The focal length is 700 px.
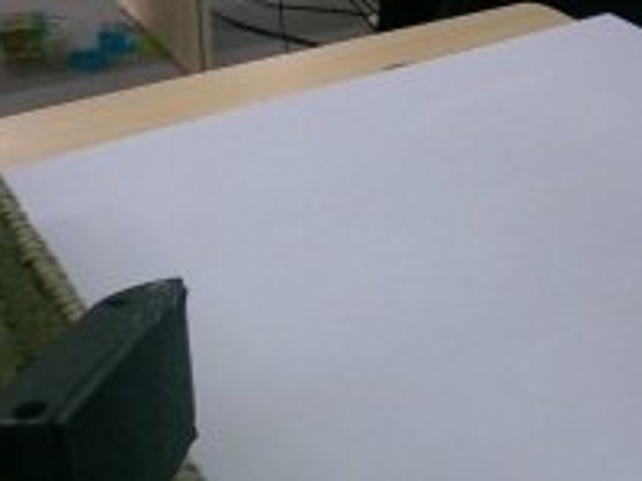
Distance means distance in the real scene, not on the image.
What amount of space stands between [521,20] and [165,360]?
2.252ft

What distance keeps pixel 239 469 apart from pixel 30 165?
0.255 meters

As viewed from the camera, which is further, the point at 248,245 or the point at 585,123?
the point at 585,123

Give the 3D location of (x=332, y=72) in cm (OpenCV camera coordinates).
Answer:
(1.1, -14.0, 58.8)

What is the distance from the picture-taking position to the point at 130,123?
0.511 meters

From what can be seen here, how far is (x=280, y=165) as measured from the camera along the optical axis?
452 millimetres

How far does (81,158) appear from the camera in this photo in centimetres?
45.1

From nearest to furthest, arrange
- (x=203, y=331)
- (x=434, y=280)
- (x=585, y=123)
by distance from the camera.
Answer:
(x=203, y=331)
(x=434, y=280)
(x=585, y=123)

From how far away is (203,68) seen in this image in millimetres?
1864

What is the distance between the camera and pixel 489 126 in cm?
50.2

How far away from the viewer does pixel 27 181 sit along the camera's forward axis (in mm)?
431

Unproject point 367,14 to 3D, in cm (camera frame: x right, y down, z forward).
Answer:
(14.6, -67.9, 212.0)

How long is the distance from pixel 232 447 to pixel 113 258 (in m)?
0.137

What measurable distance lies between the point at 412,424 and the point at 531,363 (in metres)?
0.072

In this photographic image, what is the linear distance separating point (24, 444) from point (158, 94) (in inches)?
19.86

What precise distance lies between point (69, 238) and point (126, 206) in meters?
0.038

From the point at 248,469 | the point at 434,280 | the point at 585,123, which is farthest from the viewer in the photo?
the point at 585,123

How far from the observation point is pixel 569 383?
324 mm

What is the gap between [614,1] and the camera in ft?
4.008

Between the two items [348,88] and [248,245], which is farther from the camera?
[348,88]

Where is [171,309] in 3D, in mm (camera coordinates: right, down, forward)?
(-19, 9, 94)

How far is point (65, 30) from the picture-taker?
6.605 ft

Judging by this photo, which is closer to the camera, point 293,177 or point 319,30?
point 293,177
